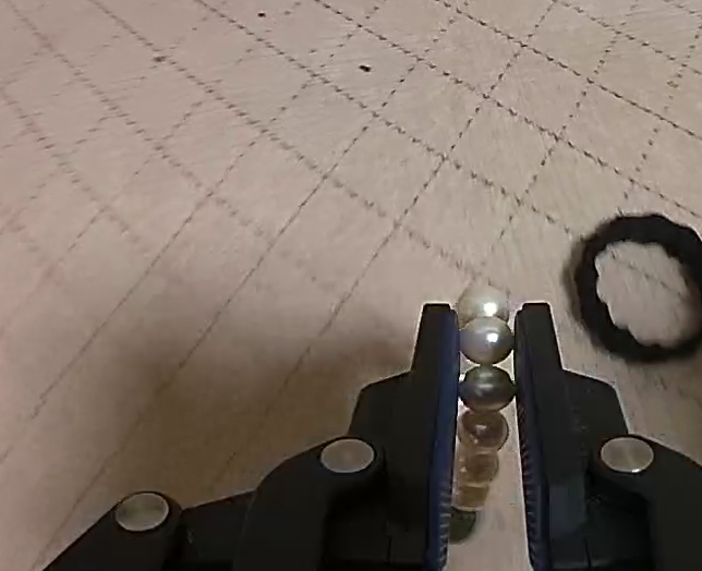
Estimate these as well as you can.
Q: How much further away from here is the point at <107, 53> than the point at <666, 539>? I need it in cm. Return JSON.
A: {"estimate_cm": 23.3}
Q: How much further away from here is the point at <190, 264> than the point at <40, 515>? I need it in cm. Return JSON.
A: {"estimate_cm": 3.6}
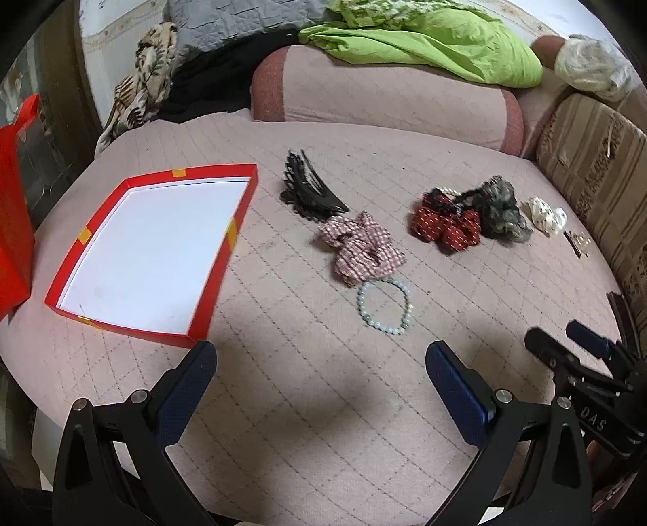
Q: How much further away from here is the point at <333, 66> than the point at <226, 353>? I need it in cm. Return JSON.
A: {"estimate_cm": 27.0}
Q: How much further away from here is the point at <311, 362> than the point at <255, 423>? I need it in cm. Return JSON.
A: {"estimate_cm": 3.2}
